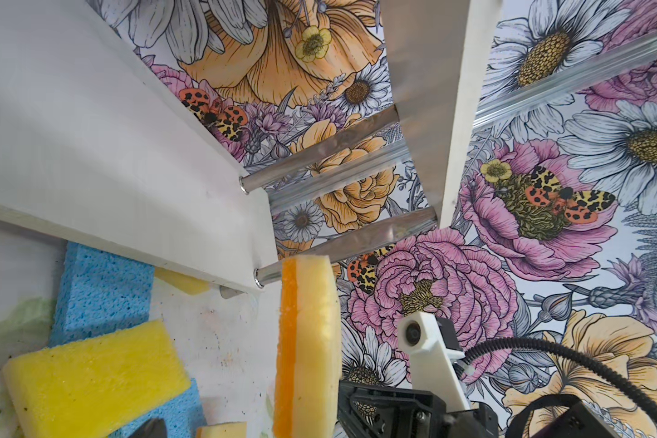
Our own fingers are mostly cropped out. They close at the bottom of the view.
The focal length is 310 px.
Prompt: The distance from the gripper fingertips to the thick yellow sponge near (81, 386) is what in m?
Response: 0.205 meters away.

